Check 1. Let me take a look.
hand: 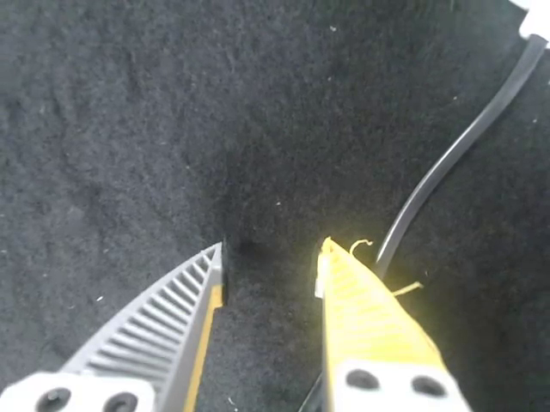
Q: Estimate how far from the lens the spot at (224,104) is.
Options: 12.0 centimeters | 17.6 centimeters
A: 12.0 centimeters
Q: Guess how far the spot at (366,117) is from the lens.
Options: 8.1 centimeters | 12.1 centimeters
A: 12.1 centimeters
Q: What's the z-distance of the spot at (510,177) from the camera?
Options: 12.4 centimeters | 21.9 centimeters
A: 12.4 centimeters
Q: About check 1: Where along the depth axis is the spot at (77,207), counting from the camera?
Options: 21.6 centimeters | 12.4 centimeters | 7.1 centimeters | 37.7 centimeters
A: 12.4 centimeters
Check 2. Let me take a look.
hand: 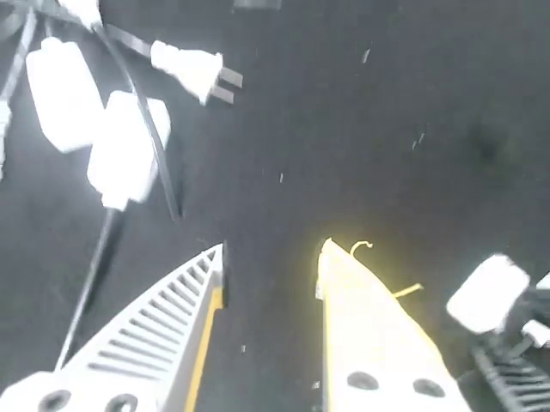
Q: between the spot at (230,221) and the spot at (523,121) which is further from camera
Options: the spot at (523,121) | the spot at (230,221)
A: the spot at (523,121)
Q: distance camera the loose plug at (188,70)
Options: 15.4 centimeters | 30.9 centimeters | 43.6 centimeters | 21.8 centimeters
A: 21.8 centimeters
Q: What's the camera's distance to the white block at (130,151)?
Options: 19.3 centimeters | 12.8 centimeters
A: 19.3 centimeters
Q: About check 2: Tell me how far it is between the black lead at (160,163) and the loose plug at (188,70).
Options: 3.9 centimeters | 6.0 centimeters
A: 6.0 centimeters
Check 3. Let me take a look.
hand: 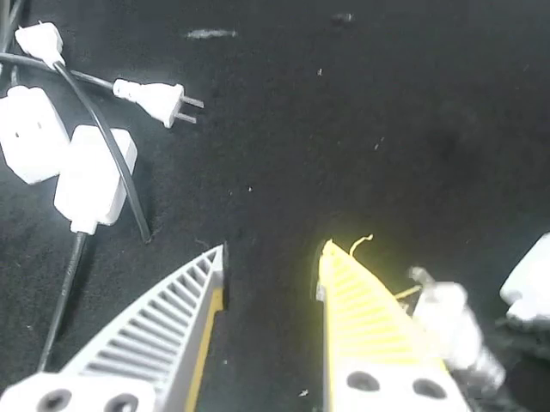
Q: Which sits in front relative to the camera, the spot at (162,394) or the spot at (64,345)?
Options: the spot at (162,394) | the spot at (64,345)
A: the spot at (162,394)
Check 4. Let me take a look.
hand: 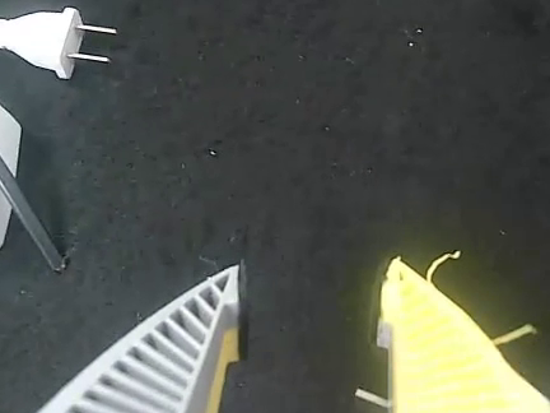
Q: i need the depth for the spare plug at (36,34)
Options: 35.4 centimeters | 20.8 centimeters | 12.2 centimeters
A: 20.8 centimeters
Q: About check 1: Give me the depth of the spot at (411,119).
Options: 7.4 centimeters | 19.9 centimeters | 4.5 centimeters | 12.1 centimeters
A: 12.1 centimeters
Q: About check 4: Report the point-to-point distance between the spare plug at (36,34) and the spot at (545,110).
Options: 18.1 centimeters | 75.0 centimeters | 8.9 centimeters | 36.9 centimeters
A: 18.1 centimeters
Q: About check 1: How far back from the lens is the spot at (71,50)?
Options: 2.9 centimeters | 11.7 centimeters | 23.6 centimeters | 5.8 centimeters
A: 11.7 centimeters
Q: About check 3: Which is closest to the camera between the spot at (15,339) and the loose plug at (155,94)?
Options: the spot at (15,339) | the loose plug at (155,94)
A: the spot at (15,339)
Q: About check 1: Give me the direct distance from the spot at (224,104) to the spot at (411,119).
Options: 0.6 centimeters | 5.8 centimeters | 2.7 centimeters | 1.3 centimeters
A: 5.8 centimeters
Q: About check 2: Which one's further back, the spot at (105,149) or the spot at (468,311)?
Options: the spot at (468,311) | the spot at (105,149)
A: the spot at (105,149)
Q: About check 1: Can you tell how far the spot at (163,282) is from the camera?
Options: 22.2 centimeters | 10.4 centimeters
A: 10.4 centimeters
